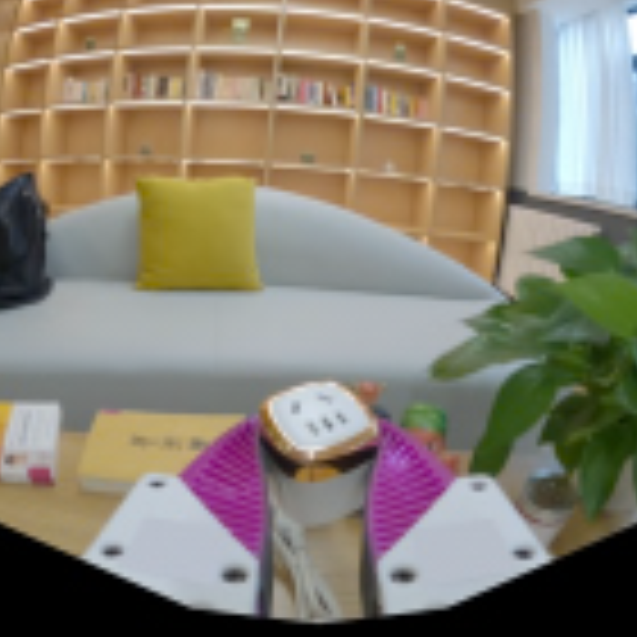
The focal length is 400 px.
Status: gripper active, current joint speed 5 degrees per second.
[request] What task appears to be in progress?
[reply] The gripper appears to be grasping or positioning itself around a power socket block with a cable.
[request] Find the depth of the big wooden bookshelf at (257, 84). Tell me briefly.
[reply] Looks like 7.5 ft.
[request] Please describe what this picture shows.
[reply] A gripper with purple fingers is positioned around a white-topped power socket block on a table, with a plant and boxes nearby and a pale sofa and a wooden bookshelf in the background.
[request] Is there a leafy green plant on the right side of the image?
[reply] Yes, there is.
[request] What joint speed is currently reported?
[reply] The reported joint speed is 5 degrees per second.
